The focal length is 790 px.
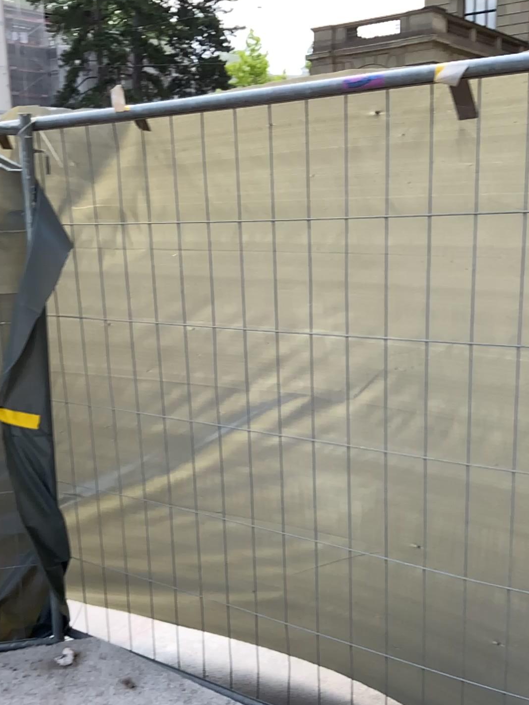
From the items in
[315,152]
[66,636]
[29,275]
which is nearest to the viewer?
[315,152]

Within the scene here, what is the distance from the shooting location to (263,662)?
285 cm

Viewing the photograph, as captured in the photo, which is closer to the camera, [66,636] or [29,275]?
[29,275]

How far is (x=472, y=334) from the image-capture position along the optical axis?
2192 mm

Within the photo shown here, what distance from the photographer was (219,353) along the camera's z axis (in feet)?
8.97

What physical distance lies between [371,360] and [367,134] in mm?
684

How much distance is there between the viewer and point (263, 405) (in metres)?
2.70

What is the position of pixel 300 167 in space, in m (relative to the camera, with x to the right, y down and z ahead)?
(0.10, -0.51, 2.22)

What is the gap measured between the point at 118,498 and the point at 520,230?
1819 millimetres

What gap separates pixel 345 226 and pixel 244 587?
1.42m

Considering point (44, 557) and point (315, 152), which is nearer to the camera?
point (315, 152)

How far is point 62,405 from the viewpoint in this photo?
10.2 ft

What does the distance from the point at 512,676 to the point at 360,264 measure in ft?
4.26

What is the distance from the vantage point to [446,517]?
8.00 ft

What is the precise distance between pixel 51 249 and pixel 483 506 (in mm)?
1532

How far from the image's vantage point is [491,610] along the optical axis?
238 cm

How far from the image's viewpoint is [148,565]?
10.00 ft

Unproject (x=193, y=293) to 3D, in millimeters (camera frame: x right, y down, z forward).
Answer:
(-244, -199, 2713)

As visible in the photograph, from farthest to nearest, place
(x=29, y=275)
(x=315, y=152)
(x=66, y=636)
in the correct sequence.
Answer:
(x=66, y=636), (x=29, y=275), (x=315, y=152)

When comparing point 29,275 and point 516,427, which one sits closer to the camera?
point 516,427

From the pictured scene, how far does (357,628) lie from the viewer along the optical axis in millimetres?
2704

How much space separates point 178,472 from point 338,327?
2.95 feet

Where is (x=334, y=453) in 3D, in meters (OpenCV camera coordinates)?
(0.23, 0.34, 2.62)
